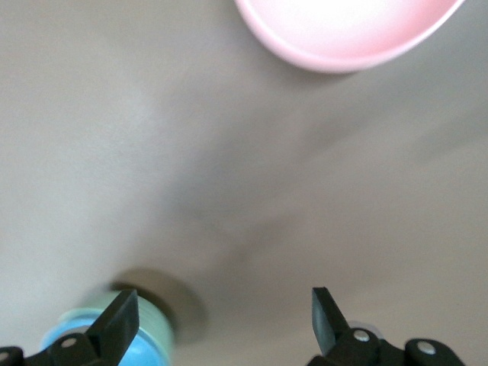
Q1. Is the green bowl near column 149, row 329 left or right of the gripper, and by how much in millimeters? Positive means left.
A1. +94

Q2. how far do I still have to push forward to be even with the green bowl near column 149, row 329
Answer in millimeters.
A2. 145

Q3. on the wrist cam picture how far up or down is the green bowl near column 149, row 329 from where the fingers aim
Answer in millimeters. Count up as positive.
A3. -117

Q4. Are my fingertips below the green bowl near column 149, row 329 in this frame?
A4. no

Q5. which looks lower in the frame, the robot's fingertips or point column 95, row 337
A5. point column 95, row 337

